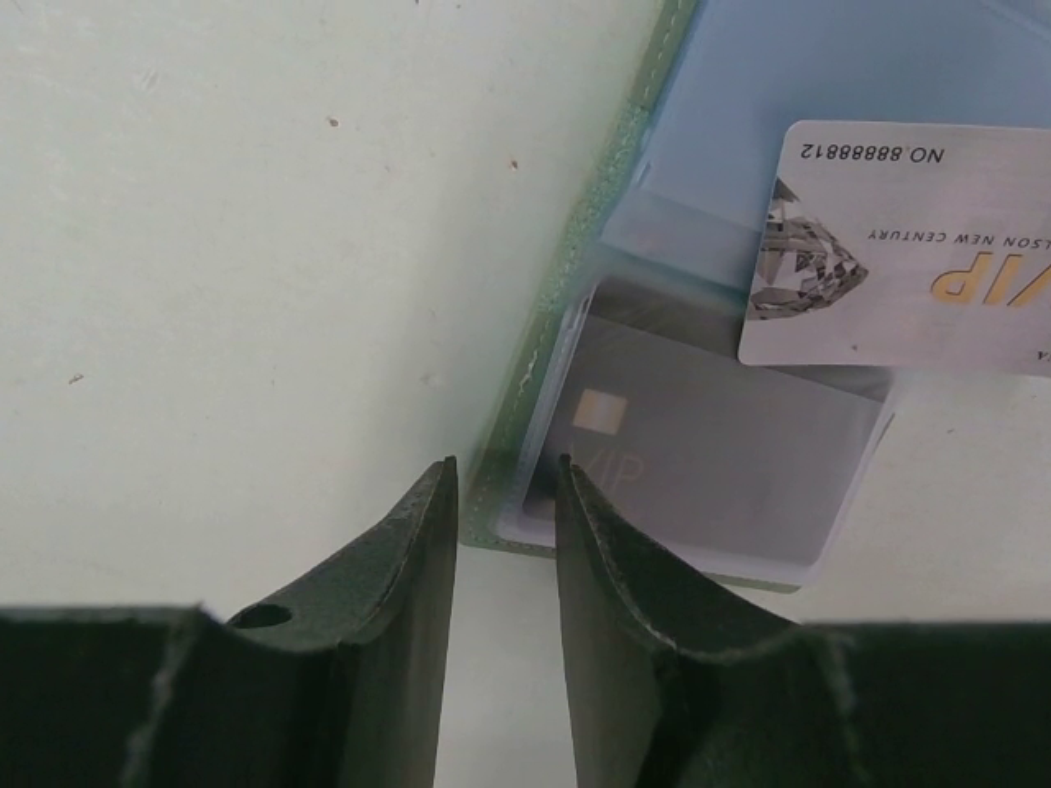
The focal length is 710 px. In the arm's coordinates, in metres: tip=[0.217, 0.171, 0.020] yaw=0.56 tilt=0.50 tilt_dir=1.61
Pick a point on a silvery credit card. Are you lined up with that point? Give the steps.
Silvery credit card: pixel (943, 263)
Spot straight below the gripper: (499, 464)
Error right in the picture ≈ 0.083 m
Error up in the picture ≈ 0.045 m
Picture right, in the arm's axes = (cos(yaw), sin(yaw)) = (cos(0.56), sin(0.56)) = (0.847, 0.531)
Picture up, in the arm's axes = (-sin(yaw), cos(yaw)) = (-0.531, 0.847)
Move = error right × picture right + error up × picture up = 0.083 × (0.847, 0.531) + 0.045 × (-0.531, 0.847) = (0.046, 0.082) m
New position = tip + move = (0.217, 0.171) + (0.046, 0.082) = (0.263, 0.253) m
Distance to move = √(0.046² + 0.082²) = 0.094 m
Lined up (within 0.02 m)? 0.094 ≥ 0.02, so no
